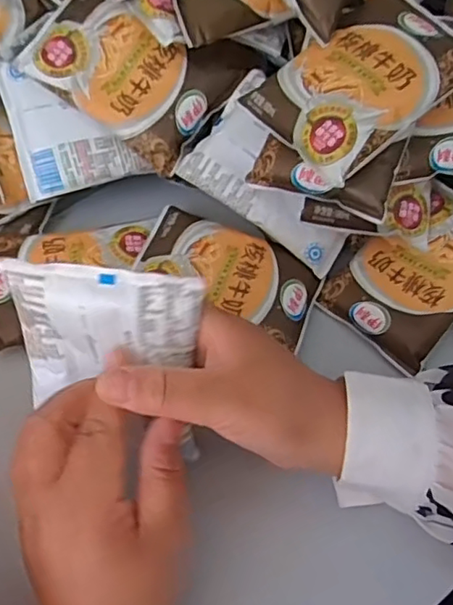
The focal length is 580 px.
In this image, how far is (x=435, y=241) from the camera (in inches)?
16.07

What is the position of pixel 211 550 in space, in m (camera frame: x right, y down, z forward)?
(-0.010, 0.158, 0.357)

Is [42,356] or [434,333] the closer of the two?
[42,356]

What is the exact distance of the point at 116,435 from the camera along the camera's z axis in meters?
0.279

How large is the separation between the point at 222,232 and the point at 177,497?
0.218m

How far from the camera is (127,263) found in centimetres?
44.3

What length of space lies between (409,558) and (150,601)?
166 mm

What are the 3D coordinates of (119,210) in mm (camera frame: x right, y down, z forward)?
(-81, -69, 489)

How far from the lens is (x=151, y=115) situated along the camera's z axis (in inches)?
17.29

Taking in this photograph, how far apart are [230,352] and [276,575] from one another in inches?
6.35

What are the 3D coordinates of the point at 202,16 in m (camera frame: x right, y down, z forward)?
(-0.013, -0.191, 0.431)

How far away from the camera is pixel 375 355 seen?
401mm

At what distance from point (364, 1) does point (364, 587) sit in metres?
0.387

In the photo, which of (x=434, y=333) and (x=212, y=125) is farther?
(x=212, y=125)

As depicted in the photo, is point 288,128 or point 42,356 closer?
point 42,356

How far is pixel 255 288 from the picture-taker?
41.6 centimetres

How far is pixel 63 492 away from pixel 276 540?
0.509ft

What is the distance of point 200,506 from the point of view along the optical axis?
0.364m

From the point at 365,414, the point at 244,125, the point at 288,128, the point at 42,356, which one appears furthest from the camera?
the point at 244,125

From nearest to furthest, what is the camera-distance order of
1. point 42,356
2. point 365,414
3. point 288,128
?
point 365,414
point 42,356
point 288,128

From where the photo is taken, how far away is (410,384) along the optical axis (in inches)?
12.23

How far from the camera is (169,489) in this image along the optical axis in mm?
280

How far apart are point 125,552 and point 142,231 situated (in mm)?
265
